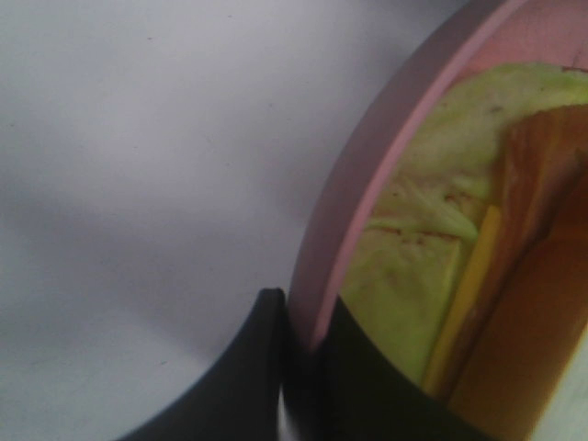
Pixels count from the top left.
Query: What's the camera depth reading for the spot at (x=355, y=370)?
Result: 3 inches
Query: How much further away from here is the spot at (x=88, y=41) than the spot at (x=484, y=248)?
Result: 3 inches
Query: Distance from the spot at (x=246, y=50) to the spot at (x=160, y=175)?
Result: 3 inches
